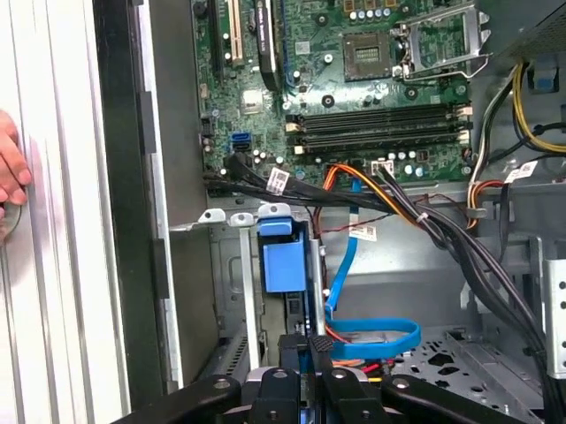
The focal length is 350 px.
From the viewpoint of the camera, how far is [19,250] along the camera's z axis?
1.228 ft

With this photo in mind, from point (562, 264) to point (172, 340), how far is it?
0.20m

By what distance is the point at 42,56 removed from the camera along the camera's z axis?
364 millimetres

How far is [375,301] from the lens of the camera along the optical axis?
344 mm

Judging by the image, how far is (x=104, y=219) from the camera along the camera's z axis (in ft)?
1.19

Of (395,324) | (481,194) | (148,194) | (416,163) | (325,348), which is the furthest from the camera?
(416,163)

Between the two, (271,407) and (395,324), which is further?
(395,324)

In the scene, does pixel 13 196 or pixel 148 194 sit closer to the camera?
pixel 148 194

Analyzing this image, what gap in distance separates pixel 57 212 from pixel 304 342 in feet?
1.09

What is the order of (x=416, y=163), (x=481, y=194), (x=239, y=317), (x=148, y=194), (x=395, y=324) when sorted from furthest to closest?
(x=239, y=317), (x=416, y=163), (x=481, y=194), (x=395, y=324), (x=148, y=194)

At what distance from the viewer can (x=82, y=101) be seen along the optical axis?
14.27 inches

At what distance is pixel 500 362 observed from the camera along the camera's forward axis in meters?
0.28

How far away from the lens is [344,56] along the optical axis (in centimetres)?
31.9

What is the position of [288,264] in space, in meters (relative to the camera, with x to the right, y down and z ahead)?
(0.004, 0.026, 0.189)

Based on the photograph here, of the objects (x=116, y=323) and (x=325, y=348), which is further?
(x=116, y=323)

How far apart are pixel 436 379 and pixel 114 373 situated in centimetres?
31.6

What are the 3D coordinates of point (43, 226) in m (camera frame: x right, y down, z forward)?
(-0.254, 0.010, 0.371)

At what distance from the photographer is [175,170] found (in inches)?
9.76

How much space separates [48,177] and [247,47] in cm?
24.9

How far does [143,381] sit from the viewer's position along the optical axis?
18.0cm

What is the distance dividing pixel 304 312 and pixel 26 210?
1.119 ft

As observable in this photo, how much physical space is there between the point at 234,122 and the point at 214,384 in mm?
265

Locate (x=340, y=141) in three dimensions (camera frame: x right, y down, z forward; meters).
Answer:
(0.052, -0.067, 0.314)
